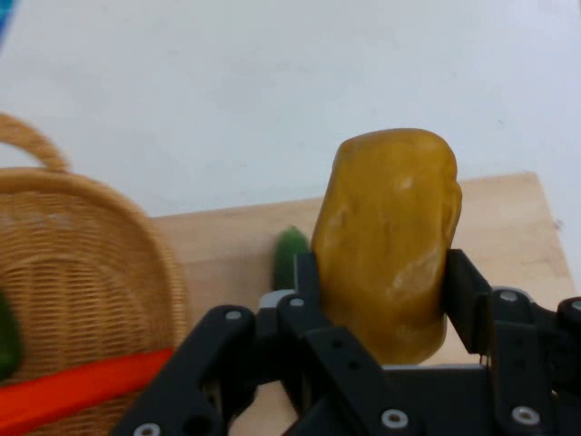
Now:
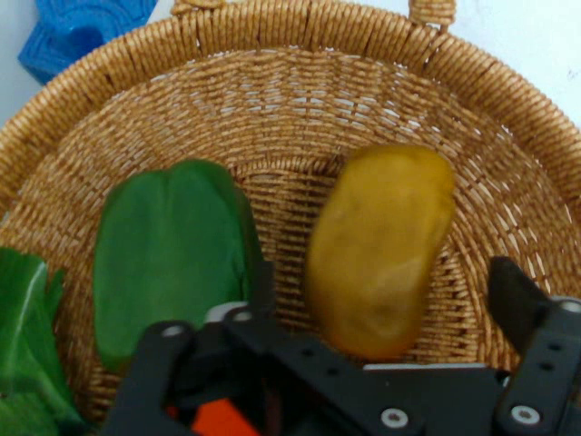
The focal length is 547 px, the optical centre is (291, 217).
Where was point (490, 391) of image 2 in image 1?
on the gripper
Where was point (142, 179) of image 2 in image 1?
out of view
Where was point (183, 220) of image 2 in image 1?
out of view
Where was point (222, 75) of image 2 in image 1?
out of view
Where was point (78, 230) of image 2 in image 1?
out of view
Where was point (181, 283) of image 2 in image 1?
out of view
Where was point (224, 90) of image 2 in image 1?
out of view
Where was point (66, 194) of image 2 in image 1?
out of view
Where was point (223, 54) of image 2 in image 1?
out of view
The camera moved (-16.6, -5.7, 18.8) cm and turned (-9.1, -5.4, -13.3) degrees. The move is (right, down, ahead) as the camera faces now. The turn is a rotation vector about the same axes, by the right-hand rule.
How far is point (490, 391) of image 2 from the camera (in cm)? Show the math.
Same point in image 1: it moves with the camera, so can't triangulate
Depth by eye ≈ 11.0 cm
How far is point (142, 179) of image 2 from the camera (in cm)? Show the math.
Same point in image 1: out of view, so can't triangulate
Depth by eye ≈ 22.5 cm
